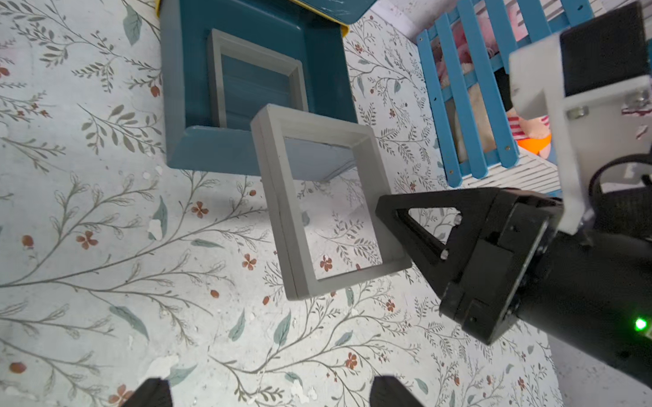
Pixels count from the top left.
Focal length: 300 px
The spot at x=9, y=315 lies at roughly 14.8cm from the camera.
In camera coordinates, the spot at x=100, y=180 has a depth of 20.2cm.
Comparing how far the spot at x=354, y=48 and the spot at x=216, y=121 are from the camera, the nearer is the spot at x=216, y=121.
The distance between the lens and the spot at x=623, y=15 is 15.6cm.
